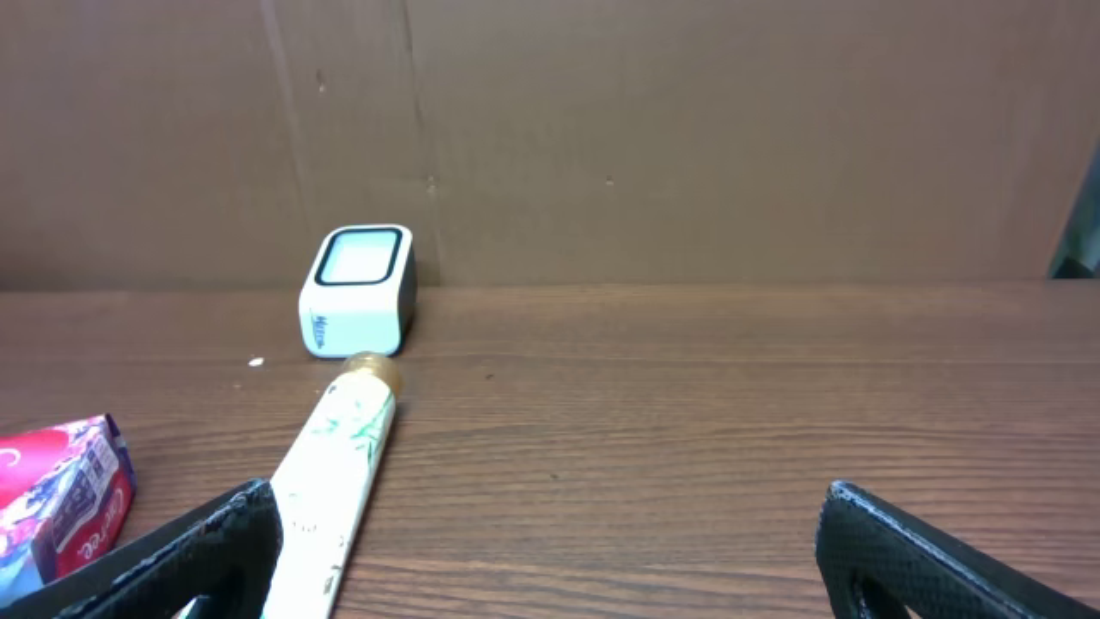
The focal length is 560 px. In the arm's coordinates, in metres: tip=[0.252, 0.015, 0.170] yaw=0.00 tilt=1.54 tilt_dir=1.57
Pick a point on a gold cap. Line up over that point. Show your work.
Gold cap: pixel (365, 361)
Where the gripper would land: below the image
Gap right in the image ≈ -0.145 m
Gap up in the image ≈ 0.291 m
Image right, in the arm's axes = (cos(yaw), sin(yaw)) = (cos(0.00), sin(0.00)) = (1.000, 0.000)
Image up, in the arm's axes = (-sin(yaw), cos(yaw)) = (0.000, 1.000)
Move = gap right · image right + gap up · image up = -0.145 · (1.000, 0.000) + 0.291 · (0.000, 1.000) = (-0.145, 0.291) m
Target = tip + move = (0.252, 0.015) + (-0.145, 0.291) = (0.107, 0.306) m
Length of the move = √((-0.145)² + 0.291²) = 0.325 m
Lined up already (within 0.02 m)? 0.325 ≥ 0.02, so no
